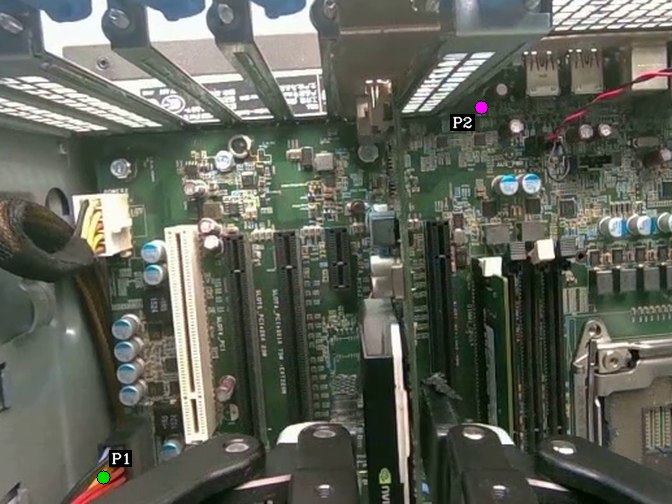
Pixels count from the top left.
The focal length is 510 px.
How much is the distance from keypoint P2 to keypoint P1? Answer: About 202 millimeters.
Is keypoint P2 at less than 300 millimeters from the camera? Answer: yes
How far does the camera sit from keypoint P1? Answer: Roughly 190 millimeters from the viewpoint.
